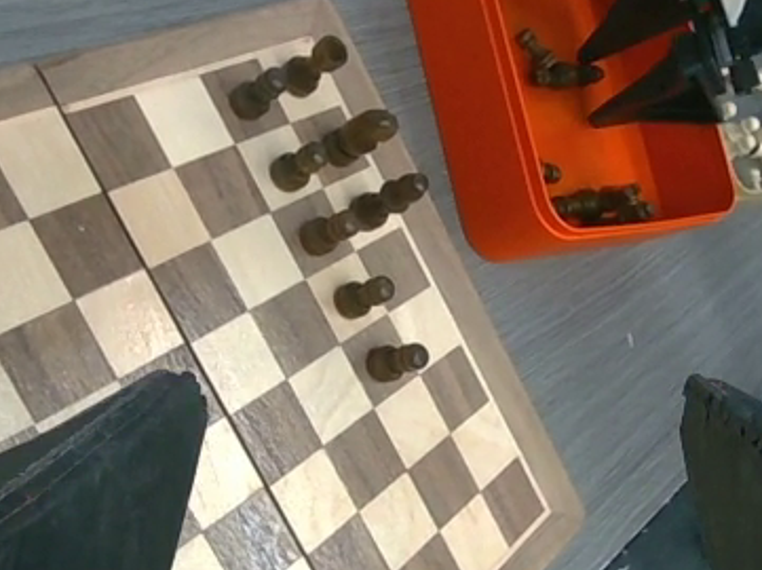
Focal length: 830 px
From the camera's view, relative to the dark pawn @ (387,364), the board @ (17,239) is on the left.
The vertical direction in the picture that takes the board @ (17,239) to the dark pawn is down.
